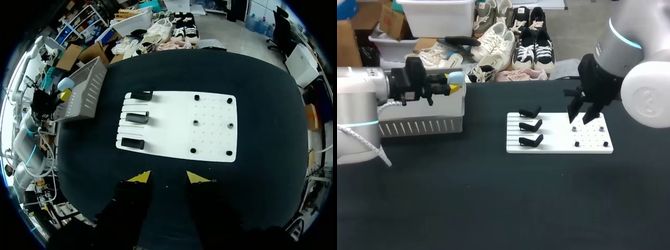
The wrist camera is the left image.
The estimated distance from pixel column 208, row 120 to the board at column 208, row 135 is 3.2 cm.
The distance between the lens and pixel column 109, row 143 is 28.6 cm.
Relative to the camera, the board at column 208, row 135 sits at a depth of 22.6 cm.
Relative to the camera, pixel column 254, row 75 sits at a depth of 22.9 cm.
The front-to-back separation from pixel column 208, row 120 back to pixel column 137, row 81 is 7.3 cm.
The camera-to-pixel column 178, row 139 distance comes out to 23.9 cm.
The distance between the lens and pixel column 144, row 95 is 25.3 cm.
